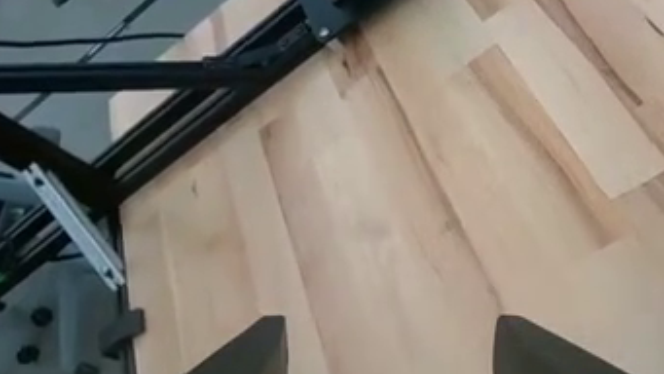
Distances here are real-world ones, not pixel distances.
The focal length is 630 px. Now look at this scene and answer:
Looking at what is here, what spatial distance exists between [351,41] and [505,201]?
0.832ft

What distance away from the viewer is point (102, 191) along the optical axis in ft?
2.35

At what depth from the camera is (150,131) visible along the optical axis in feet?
2.38

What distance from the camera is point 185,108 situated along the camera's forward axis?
71.0cm

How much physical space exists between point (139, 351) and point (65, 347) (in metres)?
1.58

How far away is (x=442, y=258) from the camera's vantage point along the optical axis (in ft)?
1.52

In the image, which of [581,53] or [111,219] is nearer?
[581,53]

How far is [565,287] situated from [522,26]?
22.6 cm

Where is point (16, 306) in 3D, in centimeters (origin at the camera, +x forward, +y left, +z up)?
(233.2, 118.0, -45.0)

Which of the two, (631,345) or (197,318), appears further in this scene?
(197,318)

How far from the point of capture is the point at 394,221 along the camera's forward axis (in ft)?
1.65

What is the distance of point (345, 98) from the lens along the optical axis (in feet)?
1.96

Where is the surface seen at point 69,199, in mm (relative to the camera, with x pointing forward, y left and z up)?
(671, 279, -14)

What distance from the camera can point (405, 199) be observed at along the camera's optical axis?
505 millimetres

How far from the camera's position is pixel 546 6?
0.51 m

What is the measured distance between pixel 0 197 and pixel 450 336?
4.836 feet

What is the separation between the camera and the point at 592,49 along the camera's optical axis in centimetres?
47.1

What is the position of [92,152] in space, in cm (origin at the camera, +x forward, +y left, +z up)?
(75.3, 28.3, 3.9)

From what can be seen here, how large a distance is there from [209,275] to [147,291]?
85 millimetres

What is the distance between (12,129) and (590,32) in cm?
53.1

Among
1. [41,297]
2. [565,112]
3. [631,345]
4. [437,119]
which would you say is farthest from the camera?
[41,297]

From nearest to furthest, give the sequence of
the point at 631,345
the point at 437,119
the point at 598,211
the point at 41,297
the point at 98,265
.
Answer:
1. the point at 631,345
2. the point at 598,211
3. the point at 437,119
4. the point at 98,265
5. the point at 41,297

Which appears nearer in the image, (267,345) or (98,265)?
(267,345)
